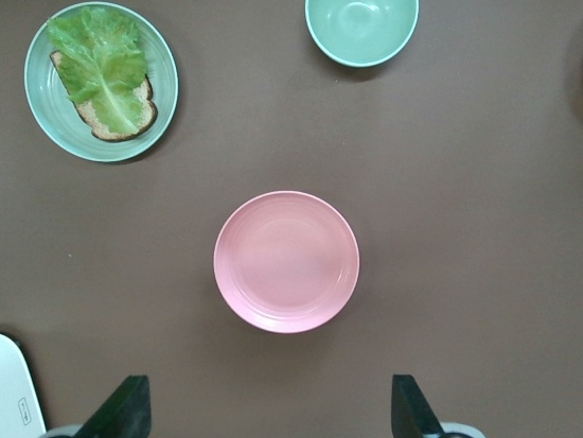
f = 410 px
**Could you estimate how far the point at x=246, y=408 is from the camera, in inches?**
24.0 in

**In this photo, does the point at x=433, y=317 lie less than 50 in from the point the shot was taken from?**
yep

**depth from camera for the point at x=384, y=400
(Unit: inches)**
23.7 in

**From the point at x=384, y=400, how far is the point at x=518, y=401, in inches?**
7.9 in

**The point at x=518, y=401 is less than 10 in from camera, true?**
nope

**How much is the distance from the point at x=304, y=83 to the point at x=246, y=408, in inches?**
18.8 in

